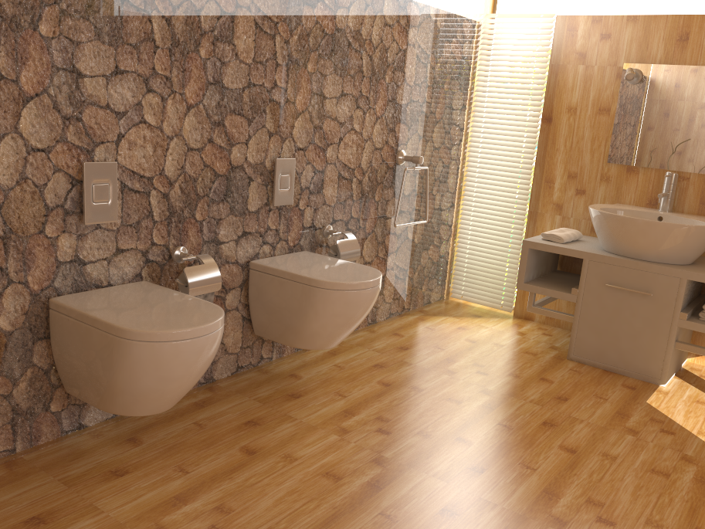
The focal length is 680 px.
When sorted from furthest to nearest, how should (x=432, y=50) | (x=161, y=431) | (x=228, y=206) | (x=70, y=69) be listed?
1. (x=432, y=50)
2. (x=228, y=206)
3. (x=161, y=431)
4. (x=70, y=69)

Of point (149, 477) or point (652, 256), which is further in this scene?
point (652, 256)

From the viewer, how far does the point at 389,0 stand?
3289mm

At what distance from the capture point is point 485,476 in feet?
7.54

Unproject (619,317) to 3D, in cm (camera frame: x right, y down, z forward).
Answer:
(130, 26, 331)

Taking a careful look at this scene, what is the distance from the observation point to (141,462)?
87.6 inches

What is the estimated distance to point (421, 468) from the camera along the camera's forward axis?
2.32m

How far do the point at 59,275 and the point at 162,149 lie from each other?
0.56 metres

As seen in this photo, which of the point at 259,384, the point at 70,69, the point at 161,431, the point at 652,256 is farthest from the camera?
the point at 652,256

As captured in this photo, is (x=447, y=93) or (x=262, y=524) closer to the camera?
(x=262, y=524)

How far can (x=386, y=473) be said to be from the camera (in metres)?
2.27

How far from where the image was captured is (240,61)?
103 inches

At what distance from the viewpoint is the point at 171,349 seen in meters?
1.98

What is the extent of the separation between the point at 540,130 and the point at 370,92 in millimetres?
1174

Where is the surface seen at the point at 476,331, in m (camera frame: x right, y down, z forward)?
(0.69, 0.38, 3.83)

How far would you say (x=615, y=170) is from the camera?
3713 millimetres

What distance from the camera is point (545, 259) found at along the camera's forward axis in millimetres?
3785

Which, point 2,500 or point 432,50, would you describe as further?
point 432,50

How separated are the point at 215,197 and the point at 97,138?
0.55 metres

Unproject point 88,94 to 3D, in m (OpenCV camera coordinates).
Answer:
(-0.82, -0.53, 2.15)

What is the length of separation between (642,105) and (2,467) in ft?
10.9

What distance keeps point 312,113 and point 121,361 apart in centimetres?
147

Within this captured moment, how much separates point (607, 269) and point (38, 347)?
2.52 m
